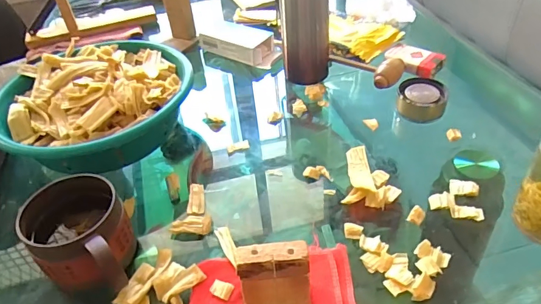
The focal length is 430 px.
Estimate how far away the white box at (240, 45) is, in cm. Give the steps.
Endpoints: (199, 34), (281, 53)
Physical span ≈ 15.4 cm
Span in the image = √((281 - 199)² + (53 - 34)²) = 84 px
Depth = focal length · physical span / span in the image = 430 · 15.4 / 84 = 78.8 cm
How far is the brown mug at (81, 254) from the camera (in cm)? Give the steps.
Endpoints: (75, 174), (75, 295)
Physical span ≈ 12.4 cm
Span in the image = 295 - 174 = 121 px
Depth = focal length · physical span / span in the image = 430 · 12.4 / 121 = 44.1 cm
